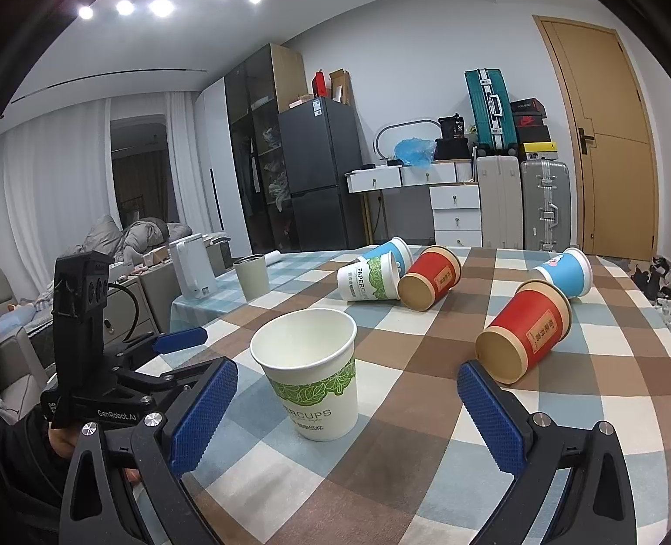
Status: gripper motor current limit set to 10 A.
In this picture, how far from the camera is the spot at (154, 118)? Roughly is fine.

9 feet

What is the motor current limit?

The gripper motor current limit is 10 A.

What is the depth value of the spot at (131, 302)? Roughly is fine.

3 feet

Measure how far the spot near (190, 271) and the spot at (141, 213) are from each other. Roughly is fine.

14 feet

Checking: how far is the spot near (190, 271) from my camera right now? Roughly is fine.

3 feet

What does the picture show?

A gripper reaches towards a paper cup on a checked tablecloth, with more cups lying on their sides and suitcases, a fridge and a door behind.

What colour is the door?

Light brown

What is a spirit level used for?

It is used to check whether a surface is perfectly horizontal or vertical.

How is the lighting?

Bright, with ceiling lights on

